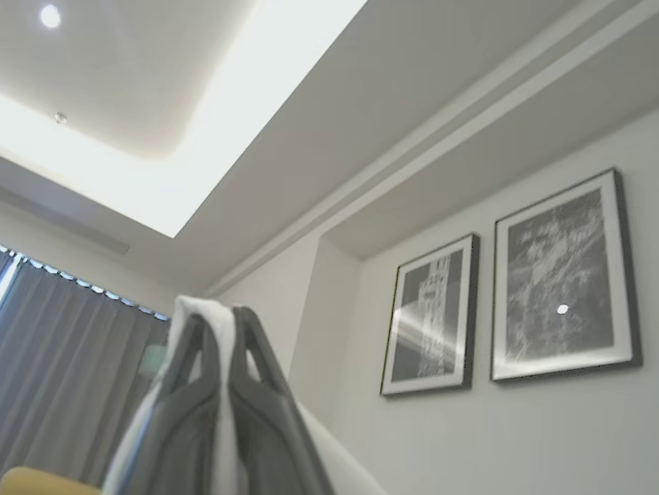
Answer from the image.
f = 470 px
What's the 3D distance the surface at <47, 316> to the surface at <444, 317> in centimeters?
distance from the surface at <47, 316> to the surface at <444, 317> is roughly 283 cm
the surface at <47, 316> vs the surface at <444, 317>, which is further away
Out of the surface at <47, 316> and the surface at <444, 317>, the one further from the camera is the surface at <47, 316>.
is the surface at <60, 90> behind the surface at <453, 90> depth-wise
(Y/N)
Y.
Depth estimate for the surface at <302, 143>, please. Report lengths in centimeters.
Seen from the camera, the surface at <302, 143> lies at a depth of 231 cm.
